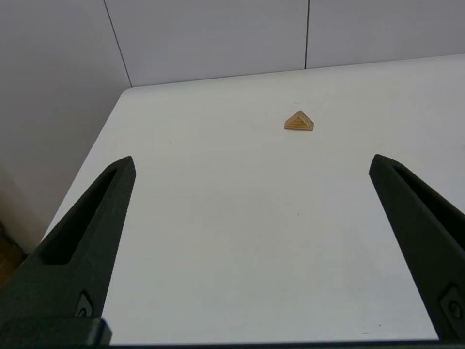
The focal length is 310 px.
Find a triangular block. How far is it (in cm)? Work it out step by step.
Pixel: (299, 122)
Opposite edges: (287, 119), (311, 120)
Size in the image = √((311 - 287)² + (120 - 119)²) = 24 px
Real size ≈ 4.0 cm
Depth = focal length · real size / size in the image = 310 · 4.0 / 24 = 51.7 cm
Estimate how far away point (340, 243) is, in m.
0.34
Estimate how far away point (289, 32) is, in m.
0.65
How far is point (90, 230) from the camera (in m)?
0.08
